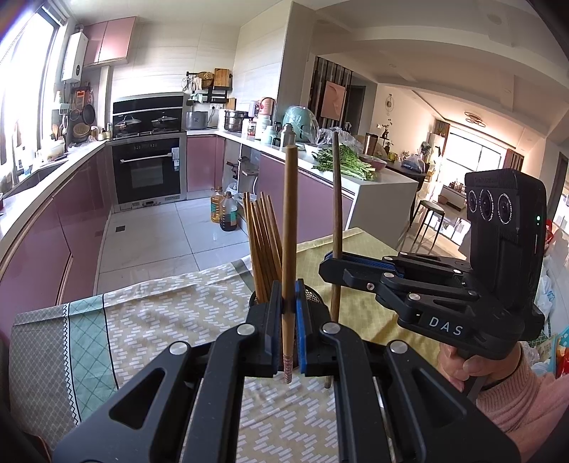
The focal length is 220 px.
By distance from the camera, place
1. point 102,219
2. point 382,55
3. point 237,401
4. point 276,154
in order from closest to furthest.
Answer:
point 237,401 < point 276,154 < point 102,219 < point 382,55

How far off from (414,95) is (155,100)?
18.188 feet

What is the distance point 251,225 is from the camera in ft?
0.818

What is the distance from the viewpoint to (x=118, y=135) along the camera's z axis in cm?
163.1

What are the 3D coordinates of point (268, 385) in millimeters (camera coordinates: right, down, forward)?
(-23, 201, 232)

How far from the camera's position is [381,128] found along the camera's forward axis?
4.300 meters

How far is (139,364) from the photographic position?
209mm

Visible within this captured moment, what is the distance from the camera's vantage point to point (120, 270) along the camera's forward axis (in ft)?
4.095

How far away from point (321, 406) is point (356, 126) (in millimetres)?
4814

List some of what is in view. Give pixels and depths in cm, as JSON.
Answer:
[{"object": "oven", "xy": [149, 171], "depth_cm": 192.7}, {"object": "patterned tablecloth", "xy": [171, 313], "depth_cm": 29.4}]

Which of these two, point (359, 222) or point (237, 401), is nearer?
point (237, 401)

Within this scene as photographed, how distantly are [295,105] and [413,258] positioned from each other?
6.581 ft

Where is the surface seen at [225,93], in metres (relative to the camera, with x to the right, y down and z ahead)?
(-0.793, -1.792, 2.400)

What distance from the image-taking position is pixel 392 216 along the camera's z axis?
1.073 metres

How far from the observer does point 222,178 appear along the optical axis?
2197 millimetres

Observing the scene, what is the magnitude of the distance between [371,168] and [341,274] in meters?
0.858

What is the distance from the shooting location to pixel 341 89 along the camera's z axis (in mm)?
3369

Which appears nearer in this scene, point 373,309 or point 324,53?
point 373,309
